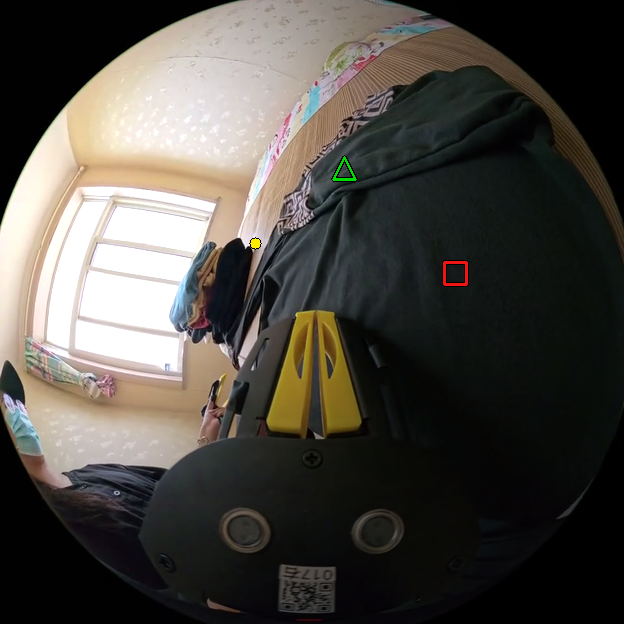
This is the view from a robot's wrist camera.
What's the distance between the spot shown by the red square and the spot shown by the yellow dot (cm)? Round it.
About 77 cm apart.

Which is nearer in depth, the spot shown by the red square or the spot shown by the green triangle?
The spot shown by the red square is in front.

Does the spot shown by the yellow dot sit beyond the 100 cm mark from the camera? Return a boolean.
false

